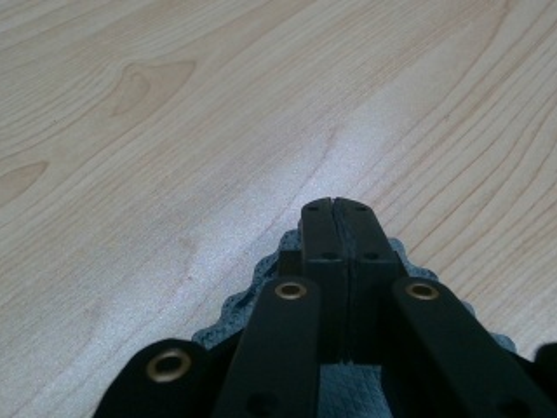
distance camera pixel (274,307)
Use centimetres. Number only.
6.8
distance camera pixel (134,277)
Use centimetres. Number only.
11.8
distance camera pixel (206,283)
Use centimetres. Number only.
11.6
distance camera pixel (216,349)
Use centimetres. Number only.
6.9
distance camera pixel (53,232)
Use centimetres. Number only.
12.5
distance camera pixel (20,326)
Use centimetres. Number only.
11.3
What distance separates pixel (319,94) from the camera (centimetres)? Number only.
14.6
What distance separates pixel (216,349) from pixel (274,307) (centimetres)? Number only.
1.3
